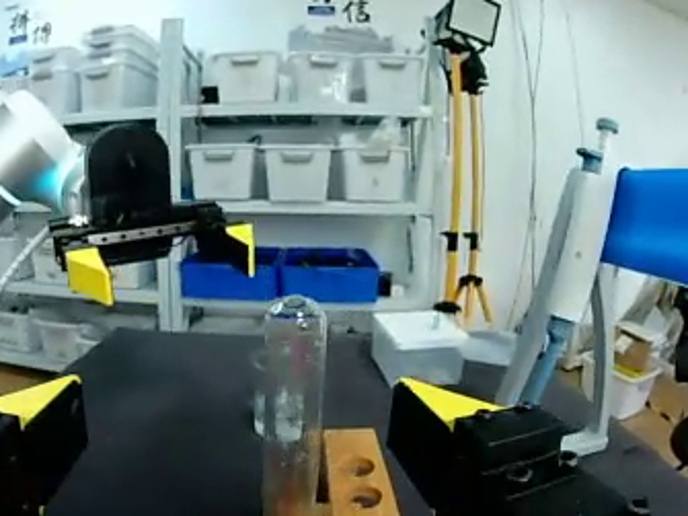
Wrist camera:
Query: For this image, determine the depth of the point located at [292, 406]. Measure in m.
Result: 0.14 meters from the camera.
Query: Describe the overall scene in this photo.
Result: A dark work table holds clear, glass-like vessels, a wooden block with holes and a translucent box, with black and yellow gripper fingers nearby. Another robot arm reaches in from the left. Behind the table are metal shelves filled with storage bins, along with a lamp on a yellow stand against a white wall.
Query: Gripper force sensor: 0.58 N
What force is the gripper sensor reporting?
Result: 0.58 N
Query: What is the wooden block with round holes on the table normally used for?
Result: Holding test tubes upright
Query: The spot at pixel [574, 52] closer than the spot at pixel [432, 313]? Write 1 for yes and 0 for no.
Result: 0
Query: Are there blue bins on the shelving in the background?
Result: Yes, there are blue bins on a lower shelf.
